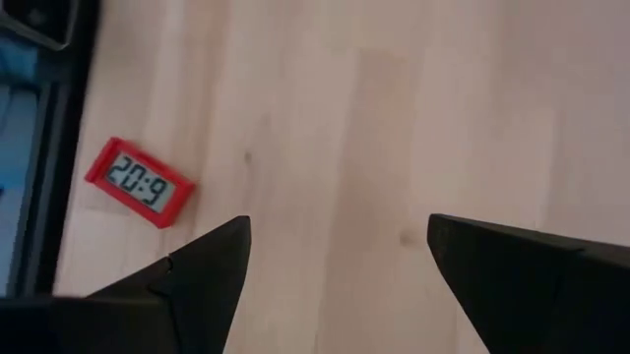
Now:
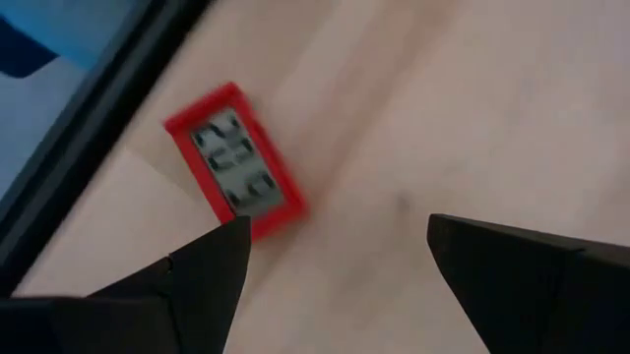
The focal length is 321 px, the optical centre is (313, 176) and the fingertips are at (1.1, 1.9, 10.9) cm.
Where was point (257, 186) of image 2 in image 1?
[155, 187]
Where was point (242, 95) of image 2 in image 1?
[123, 142]
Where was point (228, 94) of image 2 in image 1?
[114, 145]
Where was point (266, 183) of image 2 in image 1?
[160, 183]
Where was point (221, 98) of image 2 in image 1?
[111, 149]
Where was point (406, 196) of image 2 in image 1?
[247, 151]
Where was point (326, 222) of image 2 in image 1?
[211, 190]
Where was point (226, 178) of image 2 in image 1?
[137, 192]
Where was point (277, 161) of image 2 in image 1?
[162, 168]
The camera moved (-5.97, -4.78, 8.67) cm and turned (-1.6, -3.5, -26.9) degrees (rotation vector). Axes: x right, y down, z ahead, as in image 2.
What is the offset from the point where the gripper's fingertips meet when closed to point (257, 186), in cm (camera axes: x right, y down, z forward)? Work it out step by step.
In image 1: (155, 187)
Lens distortion: small
With the camera's turn undone = (155, 187) rotated by (1.6, 3.5, 26.9) degrees = (191, 112)
Parallax in y = 112 - 186 = -74 px
Pixels from centre = 112 - 176 = -64 px
Depth = (focal length * move down - pixels from centre * move ahead) / parallax = (321 * (-4.78) - (-64) * 8.67) / (-74) = (-1534.38 - (-554.88)) / (-74) = -979.5 / (-74) = 13.2 cm
Right of the camera = (x - centre x) * depth / focal length = (257 - 313) * 13.2 / 321 = -2.3 cm
Down from the camera = (y - centre y) * depth / focal length = (186 - 176) * 13.2 / 321 = 0.4 cm
From the fingertips = (right, down, depth) - fingertips = (-2.3, 0.4, 13.2) - (1.1, 1.9, 10.9) = (-3.4, -1.5, 2.3) cm
Between the fingers? no
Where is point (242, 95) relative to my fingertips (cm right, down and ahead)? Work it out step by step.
In image 1: (123, 142)
Lens distortion: small
With the camera's turn undone = (123, 142) rotated by (1.6, 3.5, 26.9) degrees = (183, 58)
Parallax in x = 183 - 242 = -59 px
Pixels from centre = 183 - 313 = -130 px
Depth = (focal length * move right - pixels from centre * move ahead) / parallax = (321 * (-5.97) - (-130) * 8.67) / (-59) = (-1916.37 - (-1127.1)) / (-59) = -789.27 / (-59) = 13.4 cm
Right of the camera = (x - centre x) * depth / focal length = (242 - 313) * 13.4 / 321 = -3.0 cm
Down from the camera = (y - centre y) * depth / focal length = (95 - 176) * 13.4 / 321 = -3.4 cm
From the fingertips = (right, down, depth) - fingertips = (-3.0, -3.4, 13.4) - (1.1, 1.9, 10.9) = (-4.1, -5.3, 2.5) cm
Between the fingers? no
